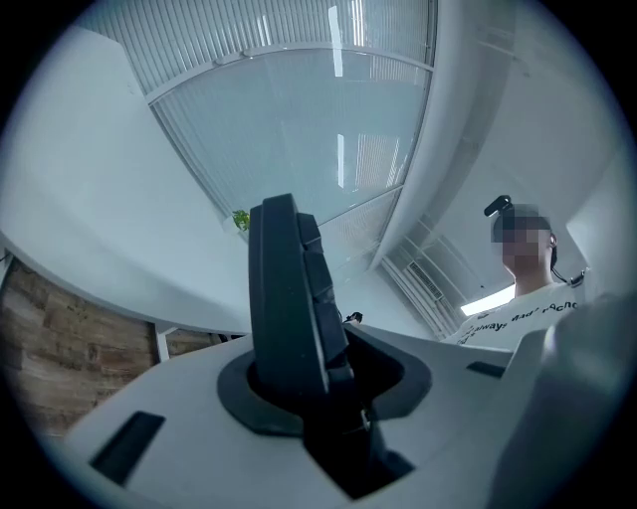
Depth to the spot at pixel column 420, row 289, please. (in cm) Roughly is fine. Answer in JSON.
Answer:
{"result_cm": 261}
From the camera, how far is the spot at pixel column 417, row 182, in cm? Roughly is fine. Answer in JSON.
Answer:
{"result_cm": 142}
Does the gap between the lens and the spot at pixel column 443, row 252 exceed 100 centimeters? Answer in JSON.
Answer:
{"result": true}
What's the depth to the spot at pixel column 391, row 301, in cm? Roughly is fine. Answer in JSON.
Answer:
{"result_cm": 309}
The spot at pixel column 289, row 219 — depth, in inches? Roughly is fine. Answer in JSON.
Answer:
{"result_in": 3}
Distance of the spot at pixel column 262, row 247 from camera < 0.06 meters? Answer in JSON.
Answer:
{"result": false}
